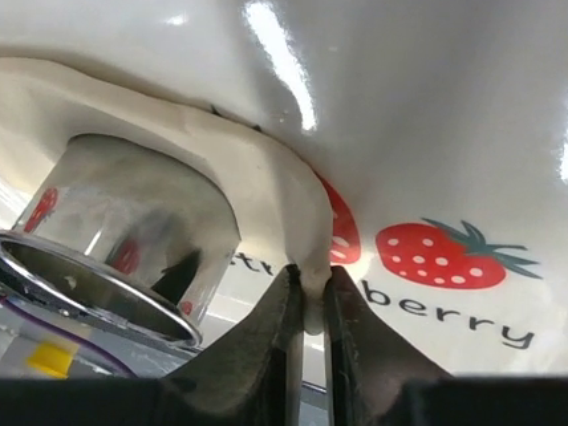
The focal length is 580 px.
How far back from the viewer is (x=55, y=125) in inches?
6.07

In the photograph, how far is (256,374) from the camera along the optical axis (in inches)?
3.07

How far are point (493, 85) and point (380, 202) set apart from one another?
4.7 cm

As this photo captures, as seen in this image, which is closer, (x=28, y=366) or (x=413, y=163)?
(x=413, y=163)

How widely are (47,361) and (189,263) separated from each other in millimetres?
805

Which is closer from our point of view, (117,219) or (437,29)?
(437,29)

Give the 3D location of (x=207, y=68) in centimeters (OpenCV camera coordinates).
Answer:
(-1.4, -2.7, 10.9)

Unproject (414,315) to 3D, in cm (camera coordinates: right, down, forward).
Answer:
(4.1, 3.2, 17.6)

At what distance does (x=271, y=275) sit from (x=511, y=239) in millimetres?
91

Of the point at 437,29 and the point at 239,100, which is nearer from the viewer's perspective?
the point at 437,29

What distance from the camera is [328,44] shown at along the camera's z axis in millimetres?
90

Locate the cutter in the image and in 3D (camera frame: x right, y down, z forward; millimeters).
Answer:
(129, 224), at (-37, 3, 139)

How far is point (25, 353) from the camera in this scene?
0.89m

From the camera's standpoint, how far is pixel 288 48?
95 millimetres

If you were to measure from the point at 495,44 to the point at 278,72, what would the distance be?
0.04 m

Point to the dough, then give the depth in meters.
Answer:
(267,178), 0.131 meters

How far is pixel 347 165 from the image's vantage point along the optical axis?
118mm

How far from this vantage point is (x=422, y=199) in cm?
11.8

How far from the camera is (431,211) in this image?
0.12m
